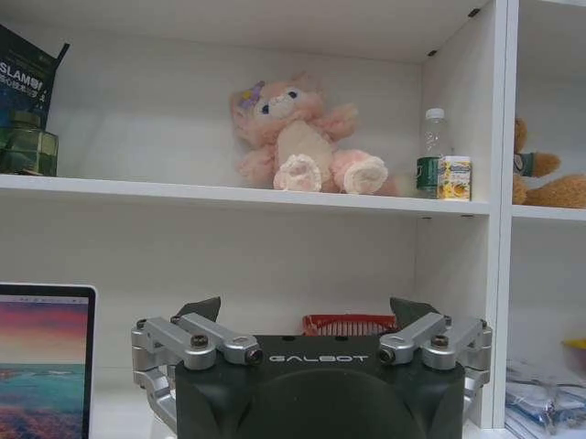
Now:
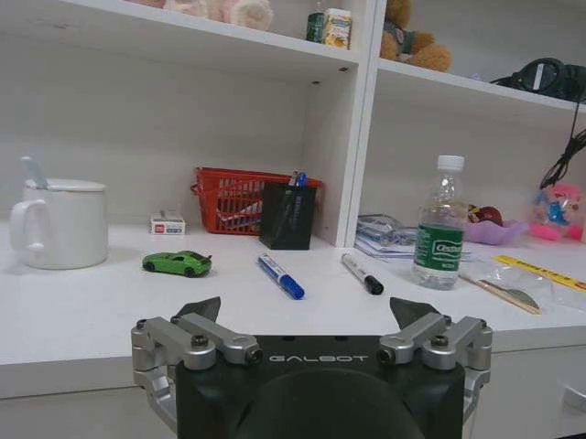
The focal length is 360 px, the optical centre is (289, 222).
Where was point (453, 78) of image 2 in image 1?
out of view
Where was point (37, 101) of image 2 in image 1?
[154, 262]
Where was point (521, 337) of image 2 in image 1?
out of view
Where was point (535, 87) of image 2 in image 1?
out of view
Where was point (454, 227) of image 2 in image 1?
out of view
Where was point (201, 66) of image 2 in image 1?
[306, 213]
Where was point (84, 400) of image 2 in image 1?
out of view
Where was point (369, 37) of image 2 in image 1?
[498, 186]
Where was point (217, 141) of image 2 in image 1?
[323, 285]
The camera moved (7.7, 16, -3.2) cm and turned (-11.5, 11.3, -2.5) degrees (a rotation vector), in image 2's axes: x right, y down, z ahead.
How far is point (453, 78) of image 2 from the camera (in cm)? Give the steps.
In image 1: out of view, so can't triangulate
Estimated depth ≈ 68.1 cm
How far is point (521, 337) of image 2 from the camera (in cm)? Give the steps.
In image 1: out of view, so can't triangulate
Estimated depth ≈ 38.1 cm
